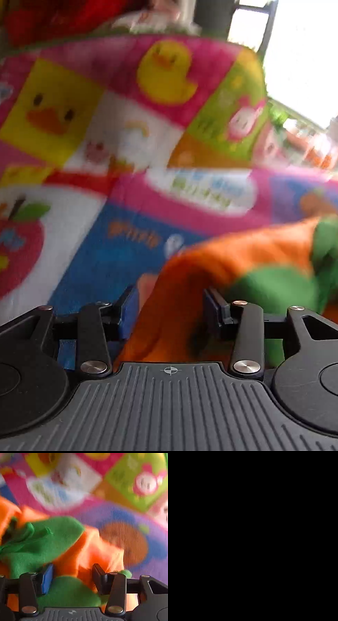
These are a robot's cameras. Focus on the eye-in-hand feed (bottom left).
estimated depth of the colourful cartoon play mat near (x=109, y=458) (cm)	41.7
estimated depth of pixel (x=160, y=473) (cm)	40.1
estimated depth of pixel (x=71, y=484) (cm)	50.9
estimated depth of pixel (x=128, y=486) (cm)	46.0
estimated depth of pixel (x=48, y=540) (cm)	13.5
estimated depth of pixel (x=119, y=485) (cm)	46.8
